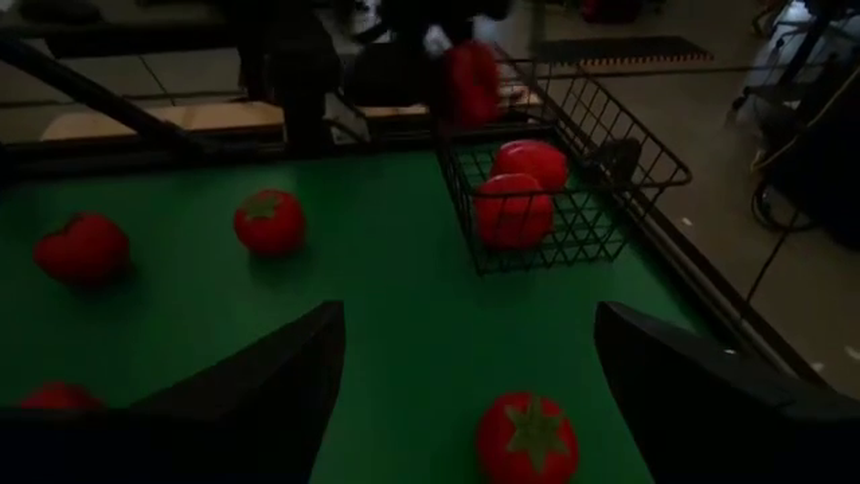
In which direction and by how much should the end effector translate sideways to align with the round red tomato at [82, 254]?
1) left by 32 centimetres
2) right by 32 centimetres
1) left by 32 centimetres
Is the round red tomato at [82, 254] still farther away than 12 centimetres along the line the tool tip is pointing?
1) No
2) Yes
2) Yes
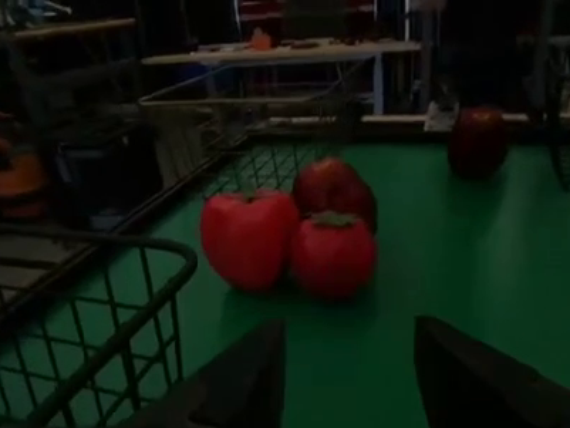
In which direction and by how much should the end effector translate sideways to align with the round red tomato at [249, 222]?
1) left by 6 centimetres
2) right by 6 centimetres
1) left by 6 centimetres
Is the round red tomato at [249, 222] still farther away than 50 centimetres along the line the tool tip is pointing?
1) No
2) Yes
1) No
